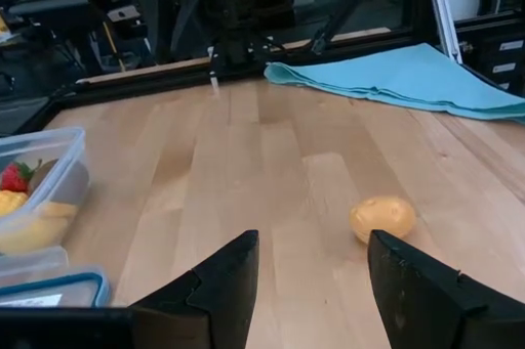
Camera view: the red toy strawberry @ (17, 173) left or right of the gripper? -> Left.
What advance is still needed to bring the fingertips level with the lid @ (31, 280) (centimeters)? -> About 16.0 cm.
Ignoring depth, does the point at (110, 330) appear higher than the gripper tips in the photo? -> No.
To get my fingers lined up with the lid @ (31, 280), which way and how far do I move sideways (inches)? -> 9.8 in left.
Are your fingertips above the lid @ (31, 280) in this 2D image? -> Yes.
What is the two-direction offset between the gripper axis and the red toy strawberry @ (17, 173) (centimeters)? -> 31.8 cm left / 5.8 cm down.
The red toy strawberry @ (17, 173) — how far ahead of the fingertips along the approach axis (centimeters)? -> About 26.1 cm.
